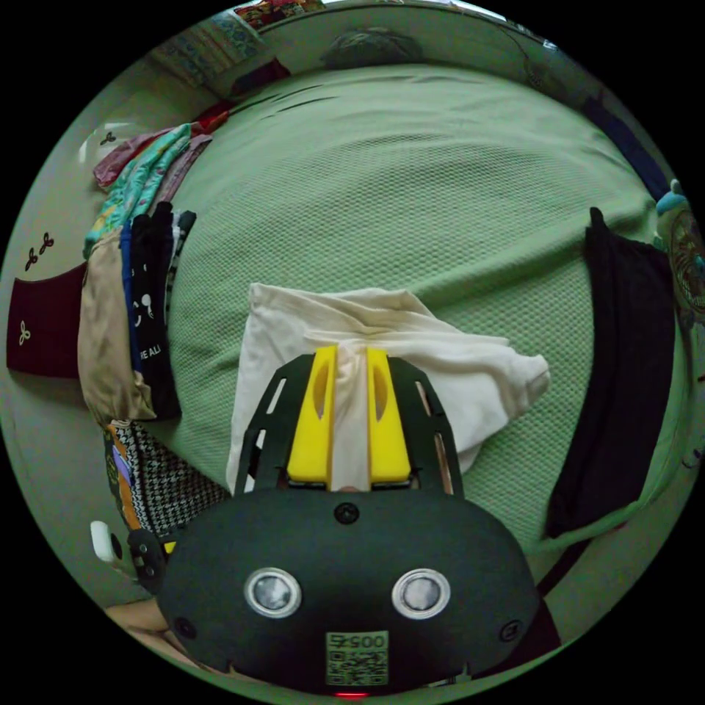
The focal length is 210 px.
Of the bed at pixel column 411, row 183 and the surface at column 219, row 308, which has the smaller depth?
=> That would be the bed at pixel column 411, row 183.
